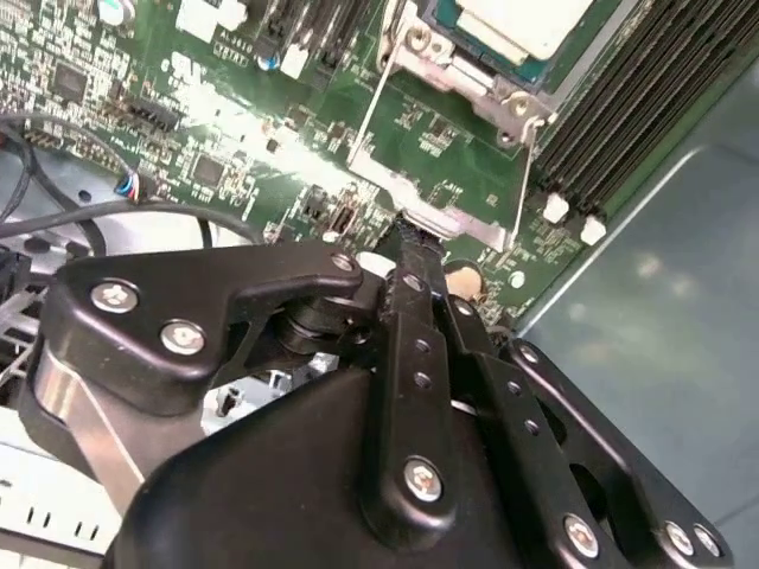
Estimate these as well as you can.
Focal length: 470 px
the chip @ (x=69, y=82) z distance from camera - 17.8 centimetres
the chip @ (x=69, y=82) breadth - 1.2 centimetres
